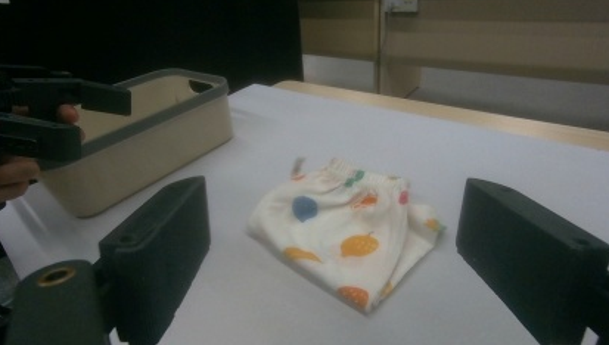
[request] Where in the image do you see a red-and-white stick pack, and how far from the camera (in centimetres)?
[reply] no red-and-white stick pack in view
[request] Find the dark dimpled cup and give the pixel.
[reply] no dark dimpled cup visible
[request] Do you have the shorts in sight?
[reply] yes
